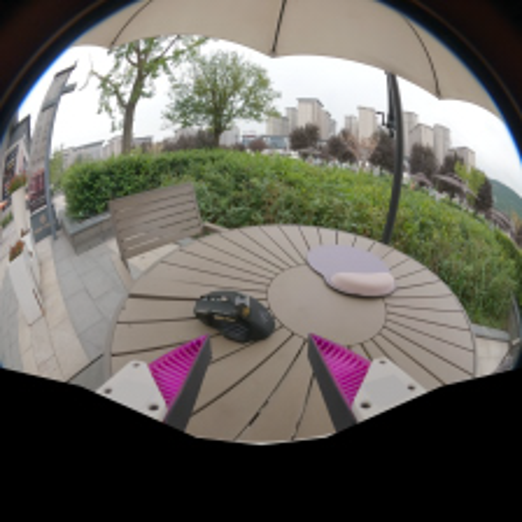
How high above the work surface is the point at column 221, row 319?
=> approx. 2.0 cm
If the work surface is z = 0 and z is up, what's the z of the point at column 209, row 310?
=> approx. 2.6 cm
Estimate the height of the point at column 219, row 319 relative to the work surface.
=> approx. 1.9 cm
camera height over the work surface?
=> approx. 23.8 cm
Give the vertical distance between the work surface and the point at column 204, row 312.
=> approx. 2.2 cm
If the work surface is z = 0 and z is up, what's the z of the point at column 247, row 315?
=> approx. 2.8 cm
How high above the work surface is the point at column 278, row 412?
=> approx. 0.0 cm
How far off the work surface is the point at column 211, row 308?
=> approx. 2.7 cm
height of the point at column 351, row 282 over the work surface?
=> approx. 2.2 cm
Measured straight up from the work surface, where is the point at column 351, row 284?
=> approx. 1.9 cm
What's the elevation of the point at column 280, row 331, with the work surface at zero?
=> approx. 0.0 cm
